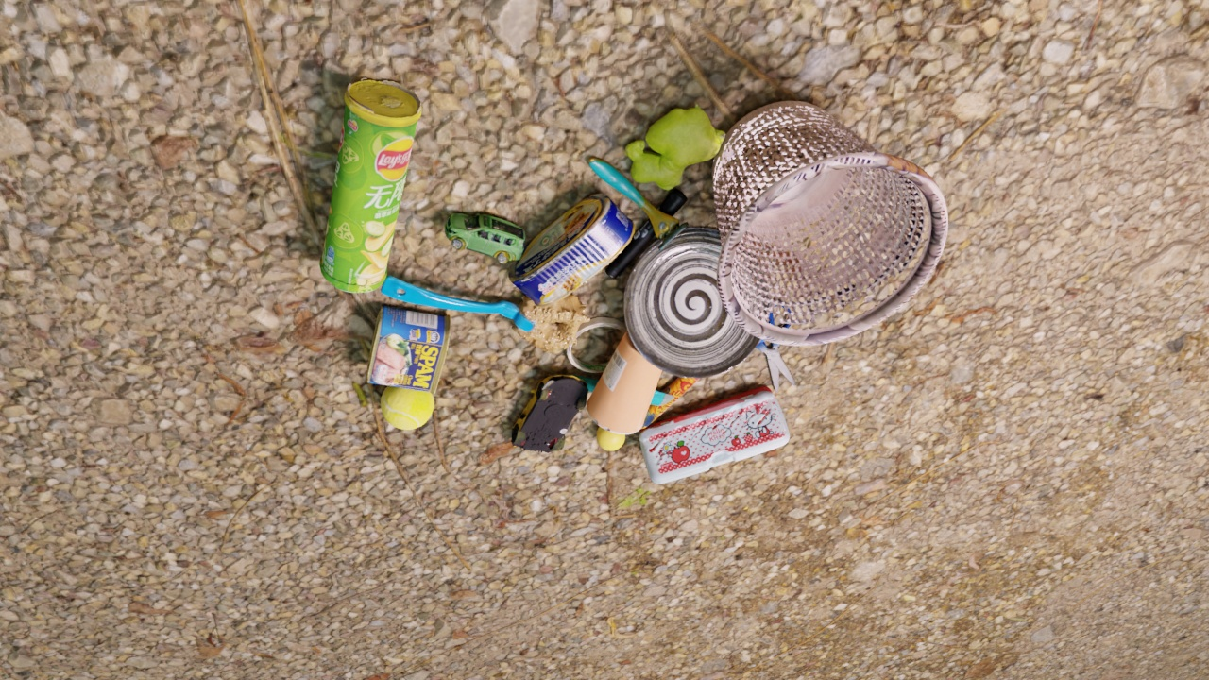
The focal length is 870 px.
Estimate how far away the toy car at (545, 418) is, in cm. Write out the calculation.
Edges: (571, 375), (530, 450)
True size across the line of sight ≈ 11.5 cm
Apparent size = sqrt((571 - 530)^2 + (450 - 375)^2) = 85 px
Depth = focal length * true size / apparent size = 870 * 11.5 / 85 = 117.7 cm
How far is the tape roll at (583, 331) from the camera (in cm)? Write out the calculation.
Edges: (607, 317), (581, 371)
True size across the line of sight ≈ 7.7 cm
Apparent size = sqrt((607 - 581)^2 + (371 - 317)^2) = 60 px
Depth = focal length * true size / apparent size = 870 * 7.7 / 60 = 111.7 cm
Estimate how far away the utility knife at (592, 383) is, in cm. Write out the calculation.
Edges: (586, 387), (675, 398)
True size across the line of sight ≈ 12.0 cm
Apparent size = sqrt((675 - 586)^2 + (398 - 387)^2) = 90 px
Depth = focal length * true size / apparent size = 870 * 12.0 / 90 = 116.0 cm
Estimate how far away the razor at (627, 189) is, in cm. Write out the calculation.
Edges: (591, 157), (670, 235)
True size across the line of sight ≈ 12.2 cm
Apparent size = sqrt((670 - 591)^2 + (235 - 157)^2) = 111 px
Depth = focal length * true size / apparent size = 870 * 12.2 / 111 = 95.6 cm
